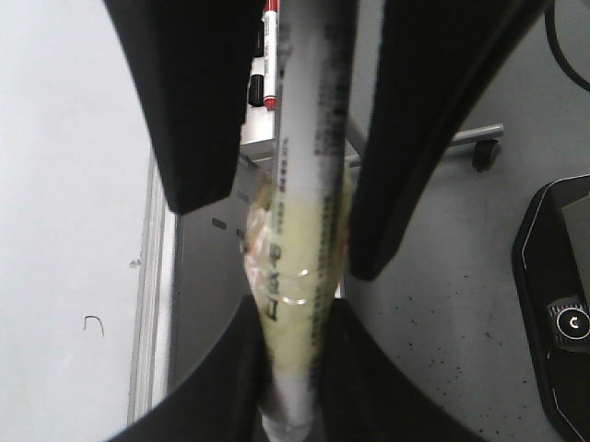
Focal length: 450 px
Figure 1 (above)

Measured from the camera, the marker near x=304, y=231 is 10.5cm away.
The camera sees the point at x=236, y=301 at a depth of 41.0cm.
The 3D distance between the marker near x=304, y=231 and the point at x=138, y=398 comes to 19.1cm.
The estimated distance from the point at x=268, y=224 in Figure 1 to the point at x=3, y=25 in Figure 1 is 26.6cm.
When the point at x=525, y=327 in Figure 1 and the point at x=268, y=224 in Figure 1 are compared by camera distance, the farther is the point at x=525, y=327 in Figure 1.
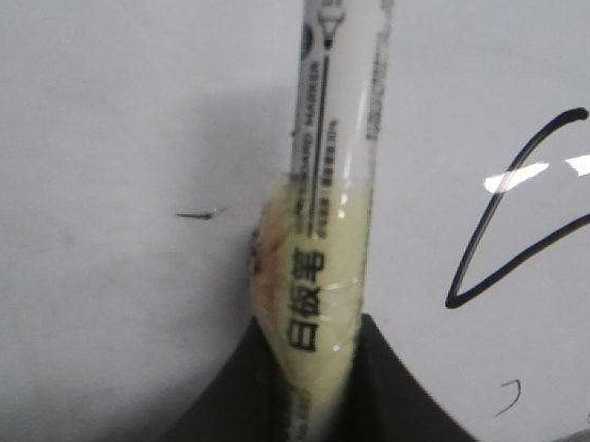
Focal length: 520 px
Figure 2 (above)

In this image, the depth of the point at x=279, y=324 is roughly 10.1cm.
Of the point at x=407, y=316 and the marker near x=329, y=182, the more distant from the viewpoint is the point at x=407, y=316.
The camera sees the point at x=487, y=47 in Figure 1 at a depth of 6.9cm.
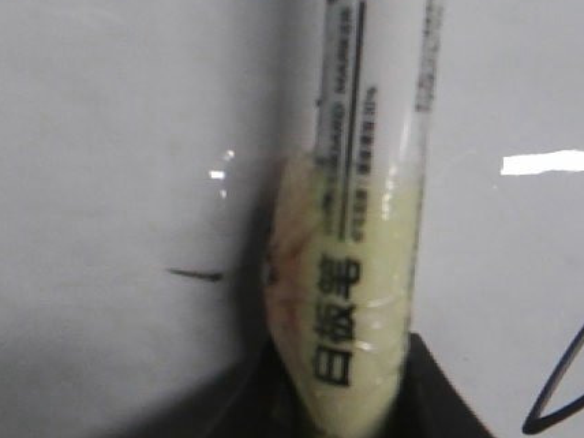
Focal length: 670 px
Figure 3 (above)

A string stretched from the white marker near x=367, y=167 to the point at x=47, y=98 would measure 4.9cm.
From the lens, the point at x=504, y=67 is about 12.0cm away.
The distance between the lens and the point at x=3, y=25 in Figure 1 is 27.8cm.
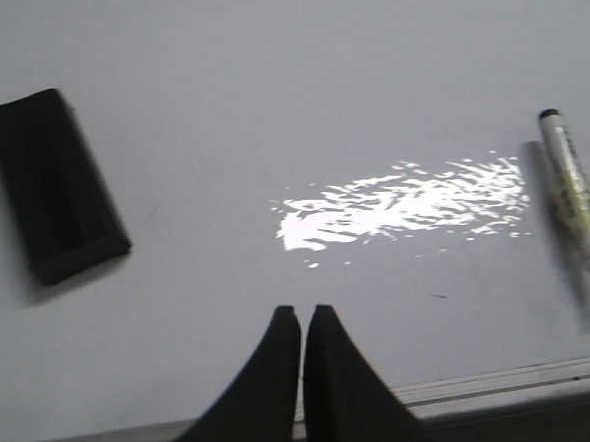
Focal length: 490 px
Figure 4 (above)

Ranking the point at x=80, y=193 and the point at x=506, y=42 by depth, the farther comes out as the point at x=506, y=42.
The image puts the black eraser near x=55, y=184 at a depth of 29.9cm.
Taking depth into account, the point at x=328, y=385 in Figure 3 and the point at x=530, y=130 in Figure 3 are 6.4cm apart.
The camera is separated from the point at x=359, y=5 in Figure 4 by 39.9cm.
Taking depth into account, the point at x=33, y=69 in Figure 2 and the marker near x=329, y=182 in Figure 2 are 9.2cm apart.
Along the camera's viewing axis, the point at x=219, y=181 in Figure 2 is 15.3cm out.
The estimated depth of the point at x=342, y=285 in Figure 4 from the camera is 29.9cm.
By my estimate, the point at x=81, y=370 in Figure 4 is 27.7cm from the camera.
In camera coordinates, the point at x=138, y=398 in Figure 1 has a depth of 24.4cm.
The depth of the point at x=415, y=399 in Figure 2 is 8.1cm.
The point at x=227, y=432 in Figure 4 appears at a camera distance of 6.7cm.
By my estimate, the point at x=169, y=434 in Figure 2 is 7.1cm from the camera.
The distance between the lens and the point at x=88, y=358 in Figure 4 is 28.0cm.
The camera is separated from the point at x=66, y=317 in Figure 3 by 11.3cm.
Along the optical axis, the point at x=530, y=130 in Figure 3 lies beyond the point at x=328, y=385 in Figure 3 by 2.8cm.
